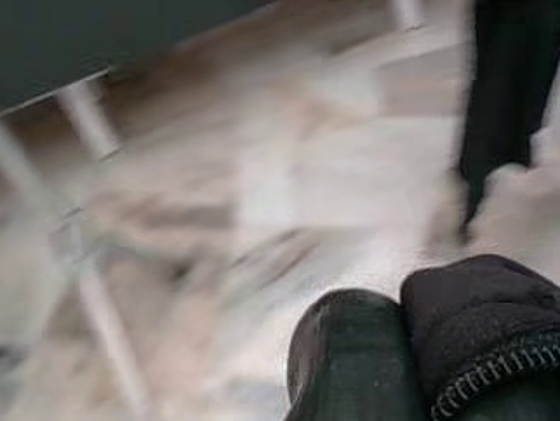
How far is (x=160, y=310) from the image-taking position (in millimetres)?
1104

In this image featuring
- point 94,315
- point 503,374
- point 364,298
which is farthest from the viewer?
point 94,315

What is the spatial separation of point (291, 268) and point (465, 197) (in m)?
0.364

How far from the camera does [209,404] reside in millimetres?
954

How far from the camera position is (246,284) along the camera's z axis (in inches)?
42.94

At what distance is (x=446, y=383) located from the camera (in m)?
0.063

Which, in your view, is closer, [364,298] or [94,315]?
[364,298]

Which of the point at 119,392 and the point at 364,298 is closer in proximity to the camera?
the point at 364,298

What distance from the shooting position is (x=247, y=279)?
3.595ft

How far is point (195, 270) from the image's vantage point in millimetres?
1142

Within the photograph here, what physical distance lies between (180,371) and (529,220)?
55.5 cm

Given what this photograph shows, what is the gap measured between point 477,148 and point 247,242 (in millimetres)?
501

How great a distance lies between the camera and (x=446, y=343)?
6.7 centimetres

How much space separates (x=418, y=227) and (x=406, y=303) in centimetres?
99.7

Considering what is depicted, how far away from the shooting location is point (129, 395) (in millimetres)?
841

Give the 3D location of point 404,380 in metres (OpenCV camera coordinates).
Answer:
(0.011, 0.016, 0.063)

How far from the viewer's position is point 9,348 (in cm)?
114.6

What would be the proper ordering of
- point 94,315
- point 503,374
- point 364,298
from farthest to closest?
point 94,315
point 364,298
point 503,374

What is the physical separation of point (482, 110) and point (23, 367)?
794mm

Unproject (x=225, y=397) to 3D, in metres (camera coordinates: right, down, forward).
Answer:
(-0.074, 0.254, 0.953)

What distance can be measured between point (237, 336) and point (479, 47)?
0.553m

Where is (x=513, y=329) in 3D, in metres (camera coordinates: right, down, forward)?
(0.023, 0.012, 0.067)
